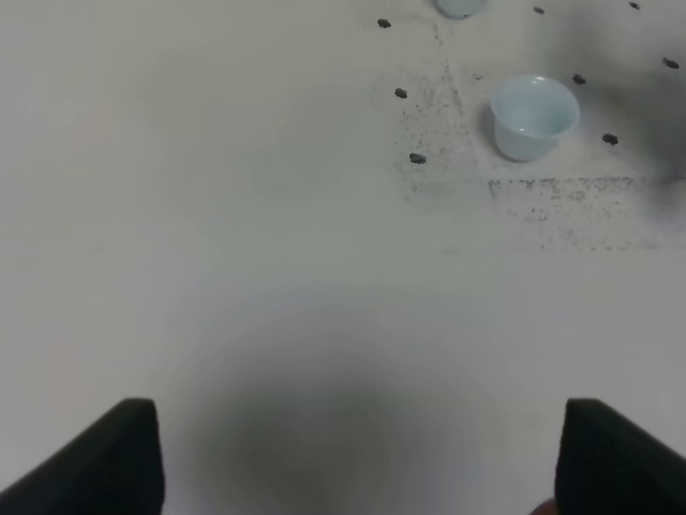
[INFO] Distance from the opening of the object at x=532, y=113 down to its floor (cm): 2.9 centimeters
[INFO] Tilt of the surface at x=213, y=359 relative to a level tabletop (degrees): 0°
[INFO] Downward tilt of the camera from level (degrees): 56°
